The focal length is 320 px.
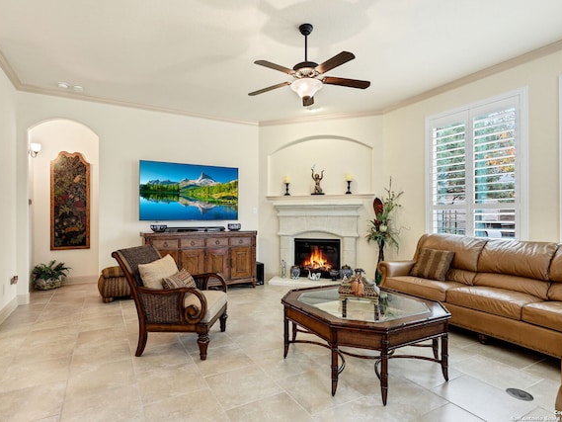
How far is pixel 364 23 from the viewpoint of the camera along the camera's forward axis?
122 inches

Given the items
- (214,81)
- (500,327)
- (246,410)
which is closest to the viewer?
(246,410)

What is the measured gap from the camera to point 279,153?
6355mm

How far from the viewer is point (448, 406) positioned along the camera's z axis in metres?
2.12

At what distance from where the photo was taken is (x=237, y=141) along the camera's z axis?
6.20 m

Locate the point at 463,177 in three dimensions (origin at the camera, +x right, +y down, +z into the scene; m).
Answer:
(2.53, -0.47, 4.48)

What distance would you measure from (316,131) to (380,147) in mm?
1204

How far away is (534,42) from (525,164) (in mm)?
1309

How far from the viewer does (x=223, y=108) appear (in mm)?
5522

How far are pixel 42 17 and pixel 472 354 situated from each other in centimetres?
503

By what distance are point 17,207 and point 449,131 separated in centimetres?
618

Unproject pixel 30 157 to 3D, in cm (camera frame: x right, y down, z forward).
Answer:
(-435, -93, 556)

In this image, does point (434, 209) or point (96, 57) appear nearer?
point (96, 57)

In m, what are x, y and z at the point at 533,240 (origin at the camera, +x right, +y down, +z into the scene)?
(2.90, 0.34, 3.71)

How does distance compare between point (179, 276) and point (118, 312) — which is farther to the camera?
point (118, 312)

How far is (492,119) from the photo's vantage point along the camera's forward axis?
4126mm

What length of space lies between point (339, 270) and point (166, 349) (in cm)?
356

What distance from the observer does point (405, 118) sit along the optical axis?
17.4 feet

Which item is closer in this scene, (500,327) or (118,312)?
(500,327)

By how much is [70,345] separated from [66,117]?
3.43m

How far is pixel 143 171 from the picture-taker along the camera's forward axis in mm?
5247

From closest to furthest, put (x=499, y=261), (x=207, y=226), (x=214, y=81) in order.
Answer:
(x=499, y=261) → (x=214, y=81) → (x=207, y=226)

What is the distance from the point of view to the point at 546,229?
3.59 m
